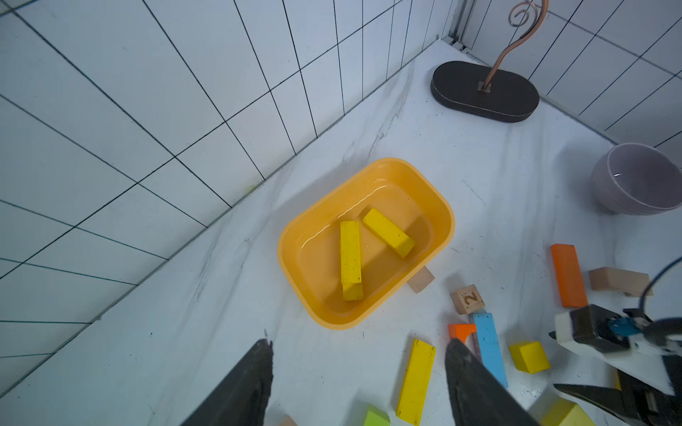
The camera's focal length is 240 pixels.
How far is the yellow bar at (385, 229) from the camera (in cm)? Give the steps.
Physical size ≈ 8.7 cm
Edge pixels: (367, 214), (410, 250)
Apparent size = √((410 − 367)² + (250 − 214)²) = 56 px
Depth = focal length × physical size ÷ apparent size = 240 × 8.7 ÷ 56 = 37.3 cm
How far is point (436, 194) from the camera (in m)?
0.360
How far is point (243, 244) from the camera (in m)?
0.400
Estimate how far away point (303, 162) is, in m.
0.457
